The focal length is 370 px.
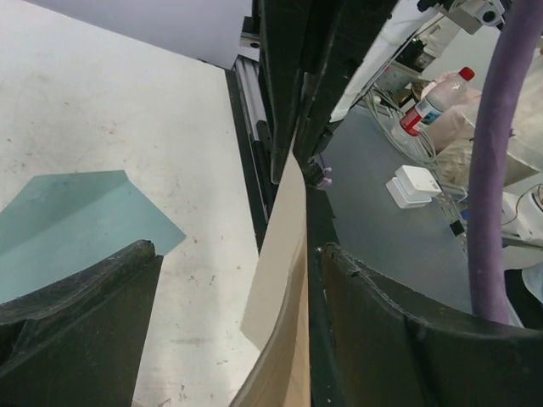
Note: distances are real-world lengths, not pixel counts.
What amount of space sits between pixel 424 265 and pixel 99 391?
29.33 inches

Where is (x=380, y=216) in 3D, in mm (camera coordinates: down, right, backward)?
(27, 222, -765)

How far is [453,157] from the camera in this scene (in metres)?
1.58

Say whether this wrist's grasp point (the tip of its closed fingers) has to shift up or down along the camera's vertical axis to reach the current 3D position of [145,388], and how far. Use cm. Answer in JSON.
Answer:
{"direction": "down", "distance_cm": 17.1}

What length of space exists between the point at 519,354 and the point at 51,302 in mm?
87

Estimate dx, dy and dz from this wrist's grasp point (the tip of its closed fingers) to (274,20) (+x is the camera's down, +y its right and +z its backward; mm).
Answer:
(-102, 15, -20)

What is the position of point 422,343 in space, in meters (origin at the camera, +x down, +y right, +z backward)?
(0.024, 0.025, -0.063)

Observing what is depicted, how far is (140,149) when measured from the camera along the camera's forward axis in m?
0.54

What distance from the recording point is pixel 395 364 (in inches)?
2.92

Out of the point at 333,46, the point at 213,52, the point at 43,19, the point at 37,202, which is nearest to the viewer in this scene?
the point at 333,46

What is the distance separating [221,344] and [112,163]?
0.28 meters

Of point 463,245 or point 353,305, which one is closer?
point 353,305

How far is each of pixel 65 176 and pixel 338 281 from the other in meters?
0.44

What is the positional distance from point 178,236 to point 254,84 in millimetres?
453

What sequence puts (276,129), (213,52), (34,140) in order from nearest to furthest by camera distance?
(276,129)
(34,140)
(213,52)

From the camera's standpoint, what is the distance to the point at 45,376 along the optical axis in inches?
2.67

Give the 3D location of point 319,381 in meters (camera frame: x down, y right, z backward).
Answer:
(0.228, 0.061, -0.471)

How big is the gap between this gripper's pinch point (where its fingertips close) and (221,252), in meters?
0.37

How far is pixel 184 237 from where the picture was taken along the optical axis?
1.611 ft

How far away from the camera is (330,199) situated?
708mm

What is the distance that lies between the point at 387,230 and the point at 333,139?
0.24 meters

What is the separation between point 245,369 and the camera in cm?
43.2

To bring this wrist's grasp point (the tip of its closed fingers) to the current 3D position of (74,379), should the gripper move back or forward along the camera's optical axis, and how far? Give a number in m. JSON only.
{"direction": "back", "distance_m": 0.069}

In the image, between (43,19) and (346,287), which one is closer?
(346,287)

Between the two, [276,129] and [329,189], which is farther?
[329,189]

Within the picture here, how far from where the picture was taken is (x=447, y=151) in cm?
164.5

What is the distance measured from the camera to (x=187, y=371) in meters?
0.40
